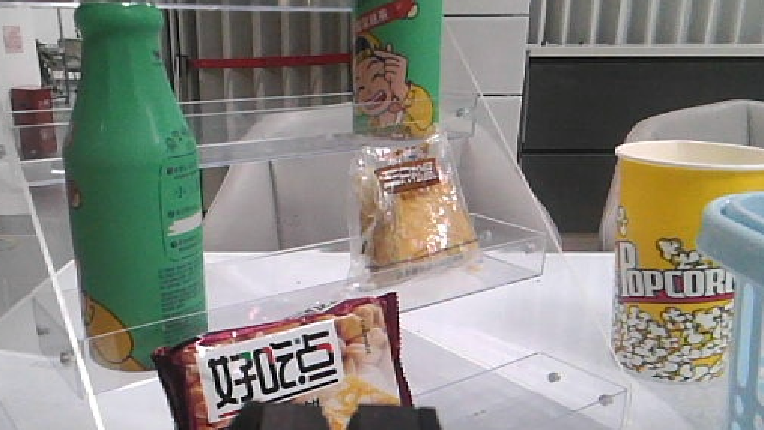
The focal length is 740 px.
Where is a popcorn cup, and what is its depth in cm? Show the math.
Pixel: (674, 293)
Edge pixels: (697, 380), (703, 141)
Apparent size = √((703 - 697)² + (380 - 141)²) = 239 px
Physical size ≈ 19.3 cm
Distance = focal length · physical size / apparent size = 740 · 19.3 / 239 = 59.8 cm
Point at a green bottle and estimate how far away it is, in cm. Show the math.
Pixel: (130, 146)
Edge pixels: (65, 171), (196, 157)
Apparent size = √((196 - 65)² + (171 - 157)²) = 132 px
Physical size ≈ 6.3 cm
Distance = focal length · physical size / apparent size = 740 · 6.3 / 132 = 35.3 cm
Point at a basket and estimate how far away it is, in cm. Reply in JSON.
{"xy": [761, 233], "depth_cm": 31.3}
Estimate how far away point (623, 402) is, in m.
0.556
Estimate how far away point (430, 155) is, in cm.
50.6
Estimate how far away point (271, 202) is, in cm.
106.3
